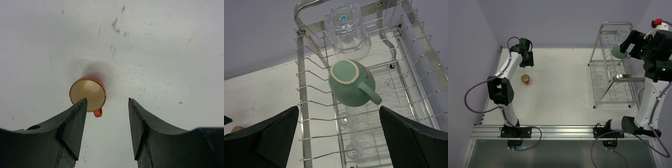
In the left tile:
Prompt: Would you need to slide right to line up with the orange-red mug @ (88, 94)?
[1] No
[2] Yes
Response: 1

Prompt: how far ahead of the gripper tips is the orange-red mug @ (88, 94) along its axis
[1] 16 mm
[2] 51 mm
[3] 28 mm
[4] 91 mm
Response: 4

